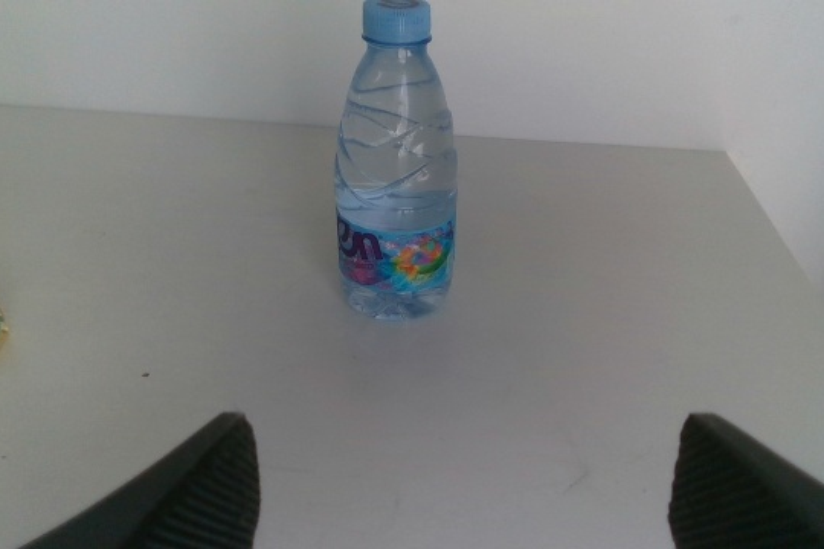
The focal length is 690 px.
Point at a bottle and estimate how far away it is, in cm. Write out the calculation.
Location: (397, 154)
Opposite edges: (336, 160), (455, 160)
Span in pixels = 455 − 336 = 119 px
True span ≈ 6.2 cm
Distance = focal length × true span ÷ span in pixels = 690 × 6.2 ÷ 119 = 35.9 cm
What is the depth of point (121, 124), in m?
0.639
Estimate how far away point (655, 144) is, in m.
0.626
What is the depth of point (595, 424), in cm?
32.5
